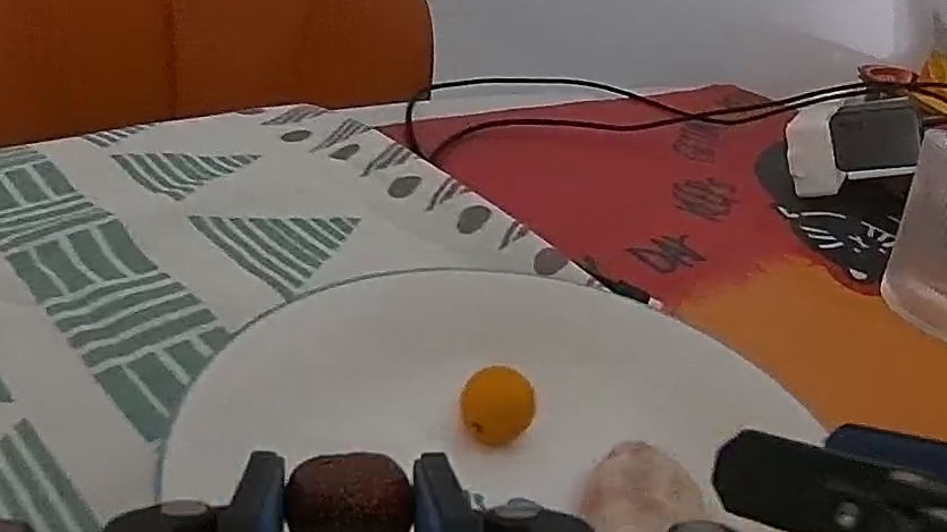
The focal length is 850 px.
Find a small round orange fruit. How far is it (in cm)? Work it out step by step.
Location: (496, 404)
Edge pixels: (497, 365), (497, 449)
Apparent size = 449 - 365 = 84 px
Physical size: about 2.7 cm
Distance from the camera = focal length * physical size / apparent size = 850 * 2.7 / 84 = 27.3 cm
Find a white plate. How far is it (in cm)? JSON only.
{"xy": [363, 334], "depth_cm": 27.4}
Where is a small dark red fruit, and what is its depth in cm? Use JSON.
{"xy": [349, 509], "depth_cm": 13.0}
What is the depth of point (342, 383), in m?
0.263
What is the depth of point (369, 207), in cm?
41.0
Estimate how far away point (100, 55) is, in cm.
65.8
